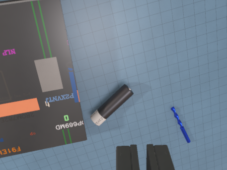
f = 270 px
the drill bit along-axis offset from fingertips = 28.9 centimeters
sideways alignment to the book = 11.8 centimeters to the left
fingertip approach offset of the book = 20.8 centimeters
